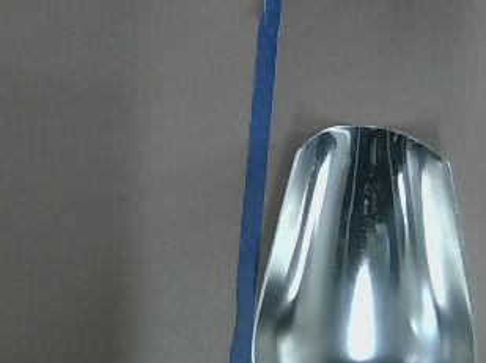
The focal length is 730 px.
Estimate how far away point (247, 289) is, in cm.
34.9
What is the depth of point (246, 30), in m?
0.34
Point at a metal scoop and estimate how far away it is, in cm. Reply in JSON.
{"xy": [367, 294], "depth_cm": 33.2}
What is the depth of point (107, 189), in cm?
34.6
